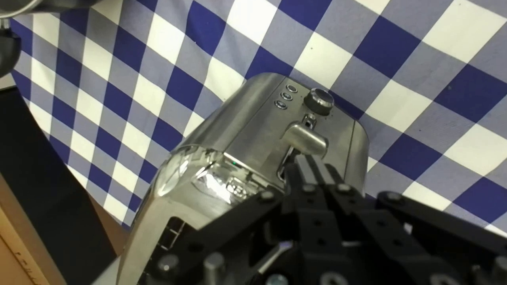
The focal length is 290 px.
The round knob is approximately 0.025 m in width.
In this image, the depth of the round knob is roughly 0.263 m.
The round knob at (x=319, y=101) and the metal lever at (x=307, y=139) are 0.055 m apart.
